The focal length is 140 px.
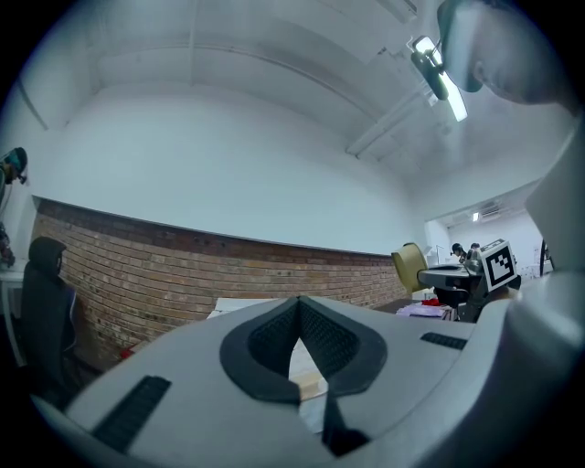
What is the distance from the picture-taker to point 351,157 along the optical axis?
1.788 m

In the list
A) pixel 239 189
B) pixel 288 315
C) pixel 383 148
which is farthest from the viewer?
pixel 383 148

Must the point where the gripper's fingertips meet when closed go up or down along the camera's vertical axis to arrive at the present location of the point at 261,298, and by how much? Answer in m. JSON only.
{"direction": "down", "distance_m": 0.463}

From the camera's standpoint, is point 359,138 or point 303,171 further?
point 359,138

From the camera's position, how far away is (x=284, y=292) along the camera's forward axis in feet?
3.539

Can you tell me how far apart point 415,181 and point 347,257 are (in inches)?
116.94

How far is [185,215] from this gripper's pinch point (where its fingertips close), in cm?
98.5

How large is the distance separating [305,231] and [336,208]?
1.558ft

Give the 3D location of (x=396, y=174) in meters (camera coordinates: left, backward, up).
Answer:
(-2.311, -2.582, 1.305)

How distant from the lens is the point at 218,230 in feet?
2.765

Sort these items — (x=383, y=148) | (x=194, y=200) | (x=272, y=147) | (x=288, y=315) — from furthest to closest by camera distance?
1. (x=383, y=148)
2. (x=272, y=147)
3. (x=194, y=200)
4. (x=288, y=315)

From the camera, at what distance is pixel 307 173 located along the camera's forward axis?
1.311 meters

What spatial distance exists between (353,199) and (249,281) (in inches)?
55.31

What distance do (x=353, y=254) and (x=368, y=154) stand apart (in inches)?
74.57

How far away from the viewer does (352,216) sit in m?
1.461

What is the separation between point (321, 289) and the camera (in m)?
1.237

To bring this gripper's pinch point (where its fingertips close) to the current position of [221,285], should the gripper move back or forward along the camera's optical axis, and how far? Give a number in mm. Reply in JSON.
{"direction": "forward", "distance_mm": 777}

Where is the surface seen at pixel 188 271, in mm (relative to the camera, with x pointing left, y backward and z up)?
(736, -809, -276)

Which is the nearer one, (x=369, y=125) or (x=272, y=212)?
(x=272, y=212)

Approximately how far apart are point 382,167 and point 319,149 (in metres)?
1.607

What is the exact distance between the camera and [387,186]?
83.76 inches

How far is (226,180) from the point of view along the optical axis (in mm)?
937

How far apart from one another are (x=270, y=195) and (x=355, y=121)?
1792 millimetres

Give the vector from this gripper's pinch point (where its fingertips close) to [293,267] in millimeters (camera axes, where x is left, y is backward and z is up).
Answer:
(11, -1057, -256)

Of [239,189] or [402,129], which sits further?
[402,129]

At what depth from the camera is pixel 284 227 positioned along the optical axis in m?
1.065

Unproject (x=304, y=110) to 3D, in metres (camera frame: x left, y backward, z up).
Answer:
(-0.142, -1.495, 1.629)
